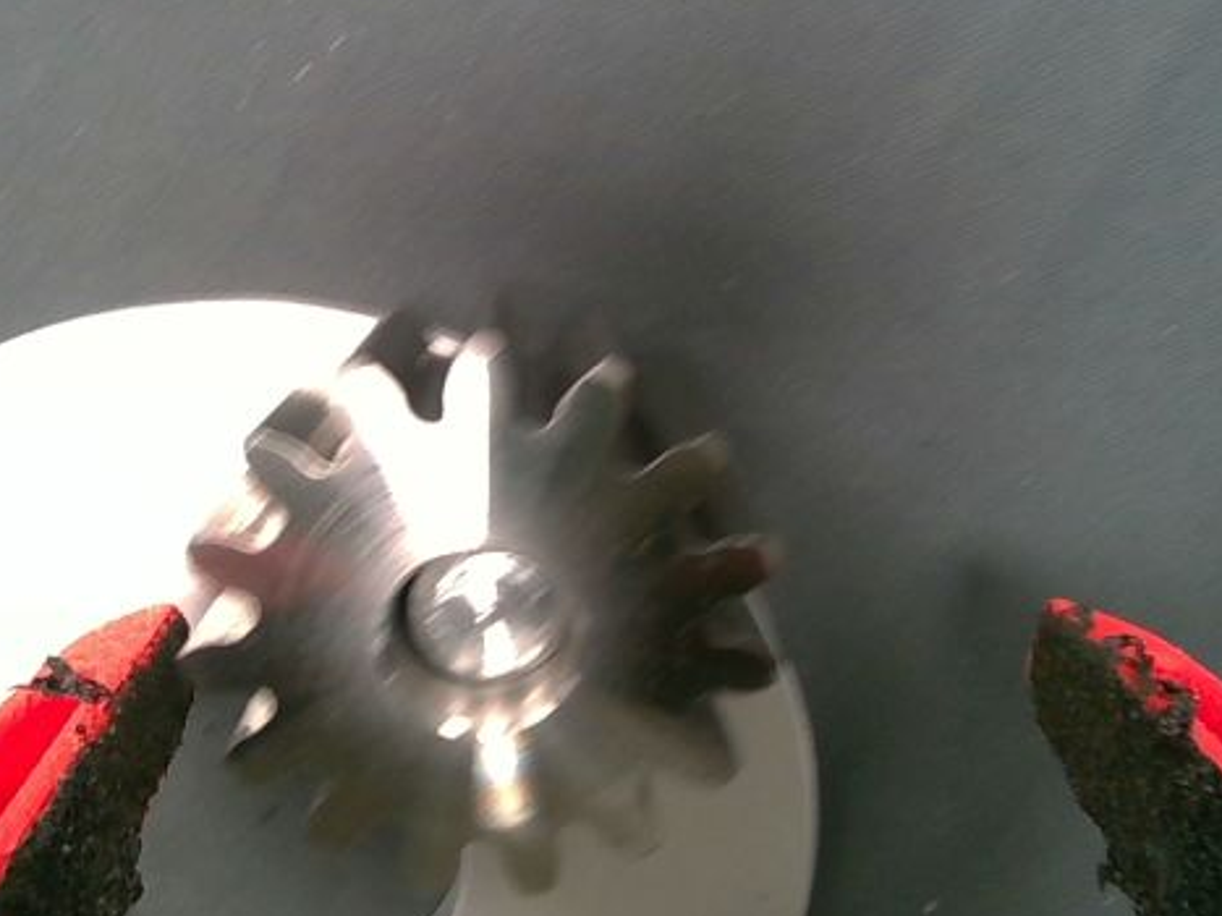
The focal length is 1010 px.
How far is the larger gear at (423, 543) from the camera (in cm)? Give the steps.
Real size ≈ 4.6 cm
Edge pixels: (283, 404), (650, 770)
Size in pixels = √((650 - 283)² + (770 - 404)²) = 518 px
Depth = focal length · real size / size in pixels = 1010 · 4.6 / 518 = 9.0 cm
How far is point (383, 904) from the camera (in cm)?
12.7
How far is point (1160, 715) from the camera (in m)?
0.079
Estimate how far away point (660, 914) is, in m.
0.125
